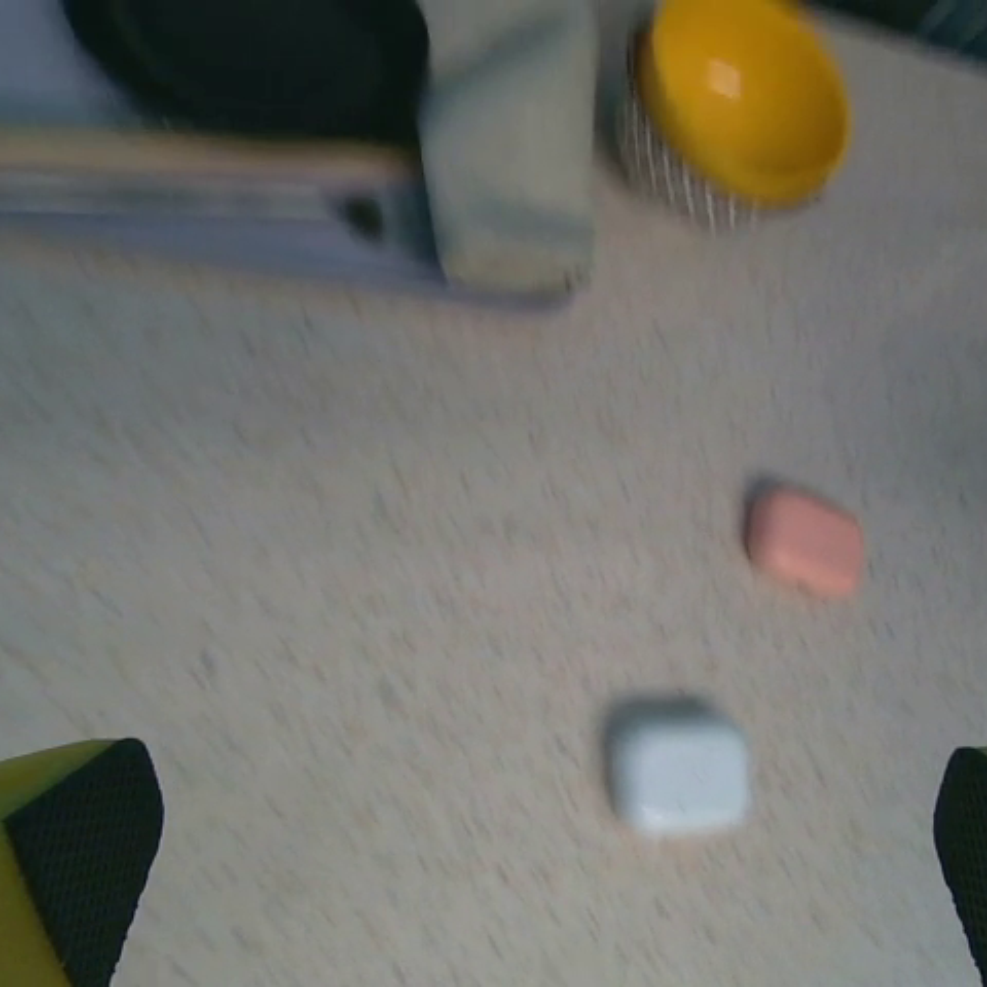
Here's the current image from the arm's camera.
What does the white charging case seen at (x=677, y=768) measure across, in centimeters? 5.9 centimeters
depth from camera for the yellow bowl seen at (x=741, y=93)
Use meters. 0.403 meters
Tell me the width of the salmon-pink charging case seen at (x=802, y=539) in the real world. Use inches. 2.5 inches
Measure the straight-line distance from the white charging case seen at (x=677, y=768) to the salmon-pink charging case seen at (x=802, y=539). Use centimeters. 12.2 centimeters
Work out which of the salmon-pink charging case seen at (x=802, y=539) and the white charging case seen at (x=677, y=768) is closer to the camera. The white charging case
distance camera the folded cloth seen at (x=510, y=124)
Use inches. 13.7 inches
